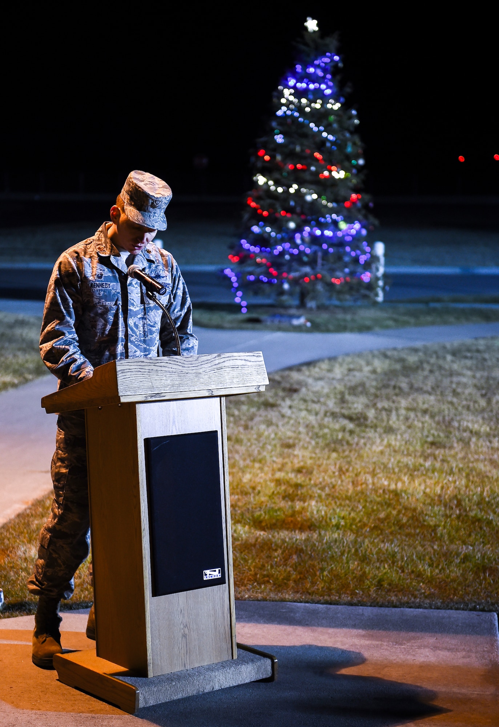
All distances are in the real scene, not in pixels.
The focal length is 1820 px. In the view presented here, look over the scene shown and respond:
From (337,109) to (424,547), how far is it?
20213 mm

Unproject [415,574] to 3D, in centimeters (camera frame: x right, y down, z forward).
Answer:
(94, 120, 1037)

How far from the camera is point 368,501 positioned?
12859 mm

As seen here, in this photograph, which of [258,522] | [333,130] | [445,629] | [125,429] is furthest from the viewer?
[333,130]

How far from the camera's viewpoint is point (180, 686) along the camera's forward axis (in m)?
6.52

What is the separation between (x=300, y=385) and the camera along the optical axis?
2077 centimetres

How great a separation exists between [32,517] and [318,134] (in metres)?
19.0

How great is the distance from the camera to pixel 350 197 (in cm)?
3089

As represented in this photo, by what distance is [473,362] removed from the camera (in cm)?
2372

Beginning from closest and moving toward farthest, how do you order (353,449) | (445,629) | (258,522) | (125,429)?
(125,429), (445,629), (258,522), (353,449)

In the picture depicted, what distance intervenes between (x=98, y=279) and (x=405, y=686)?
2105 mm

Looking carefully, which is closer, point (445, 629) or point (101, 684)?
point (101, 684)

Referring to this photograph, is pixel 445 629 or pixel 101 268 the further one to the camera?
pixel 445 629

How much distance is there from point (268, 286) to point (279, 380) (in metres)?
9.74

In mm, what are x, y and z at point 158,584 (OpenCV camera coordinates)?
(-322, 784, 6469)

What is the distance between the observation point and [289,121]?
30.3m

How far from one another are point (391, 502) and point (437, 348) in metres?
13.3

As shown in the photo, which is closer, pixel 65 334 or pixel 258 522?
pixel 65 334

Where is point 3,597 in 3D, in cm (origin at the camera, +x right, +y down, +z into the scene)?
(-128, 122, 950)

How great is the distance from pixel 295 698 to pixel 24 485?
21.1ft

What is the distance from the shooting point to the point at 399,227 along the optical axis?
78625 millimetres

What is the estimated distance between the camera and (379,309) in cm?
3472

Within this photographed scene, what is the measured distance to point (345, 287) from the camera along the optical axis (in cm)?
3152
